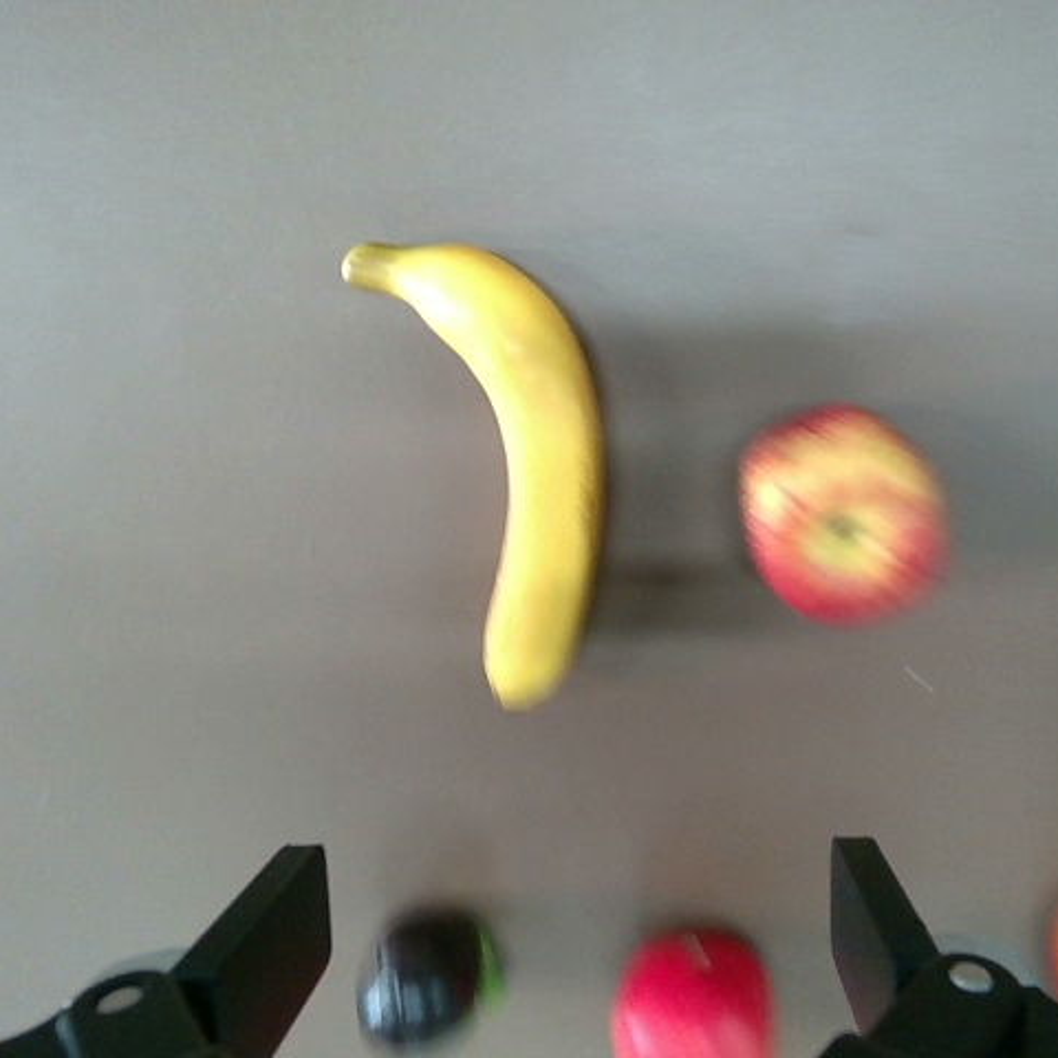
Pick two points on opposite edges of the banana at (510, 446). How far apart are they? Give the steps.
Real span: about 16.2 cm
Endpoints: (438, 245), (579, 637)
Span in pixels = sqrt((579 - 438)^2 + (637 - 245)^2) = 417 px
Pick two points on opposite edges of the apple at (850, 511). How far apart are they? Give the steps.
Real span: about 6.8 cm
Endpoints: (747, 546), (938, 482)
Span in pixels = sqrt((938 - 747)^2 + (546 - 482)^2) = 201 px
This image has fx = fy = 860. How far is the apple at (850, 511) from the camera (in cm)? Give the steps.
Distance = focal length * real span / span in pixels = 860 * 6.8 / 201 = 29.1 cm
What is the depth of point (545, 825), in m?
0.41
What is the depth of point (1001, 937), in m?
0.41
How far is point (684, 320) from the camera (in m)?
0.32
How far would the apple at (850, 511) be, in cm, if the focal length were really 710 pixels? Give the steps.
Distance = focal length * real span / span in pixels = 710 * 6.8 / 201 = 24.0 cm
